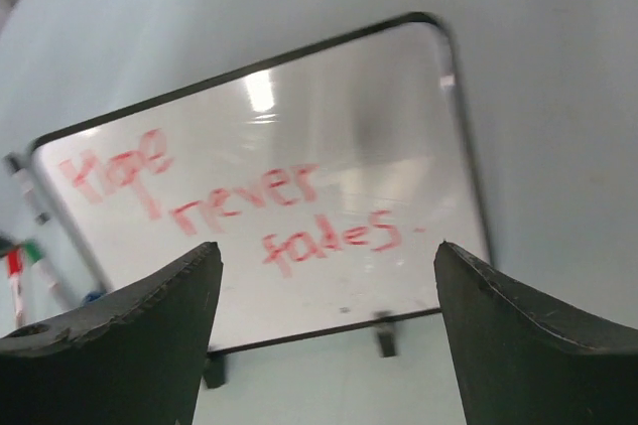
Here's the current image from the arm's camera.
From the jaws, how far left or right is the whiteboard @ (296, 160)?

left 2.3 cm

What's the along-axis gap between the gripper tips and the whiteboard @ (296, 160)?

approximately 12.2 cm

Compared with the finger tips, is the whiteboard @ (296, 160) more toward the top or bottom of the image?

top

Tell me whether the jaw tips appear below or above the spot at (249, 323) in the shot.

above

